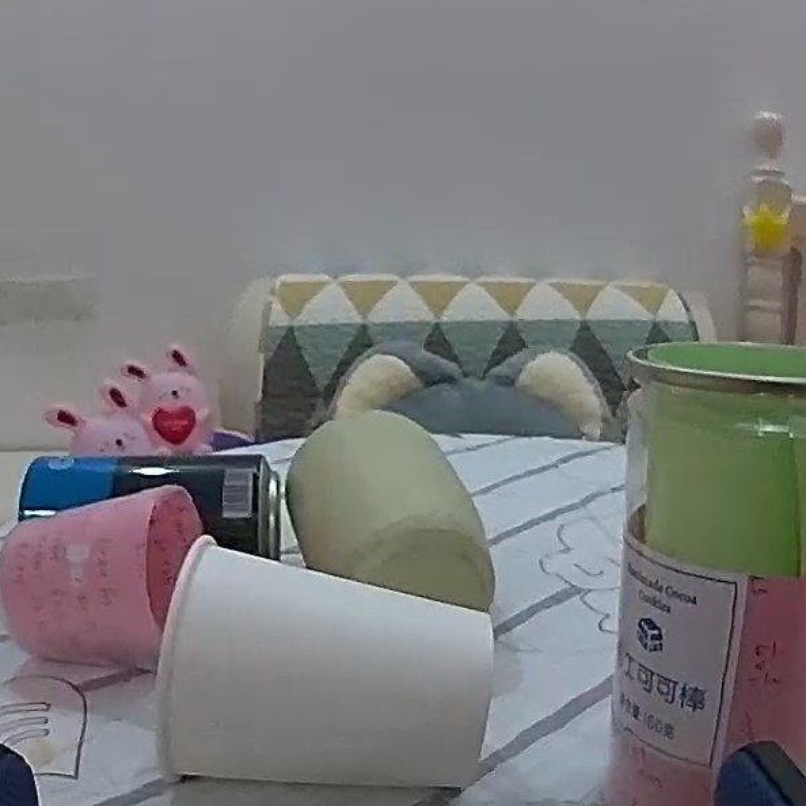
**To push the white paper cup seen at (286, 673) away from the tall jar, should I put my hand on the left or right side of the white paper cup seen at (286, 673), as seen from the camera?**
right

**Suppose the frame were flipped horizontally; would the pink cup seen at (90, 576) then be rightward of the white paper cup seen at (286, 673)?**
yes

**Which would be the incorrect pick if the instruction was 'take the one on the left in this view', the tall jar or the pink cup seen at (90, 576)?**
the tall jar

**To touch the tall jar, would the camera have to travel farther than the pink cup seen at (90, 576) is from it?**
no

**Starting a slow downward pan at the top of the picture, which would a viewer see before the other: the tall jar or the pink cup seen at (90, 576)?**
the tall jar

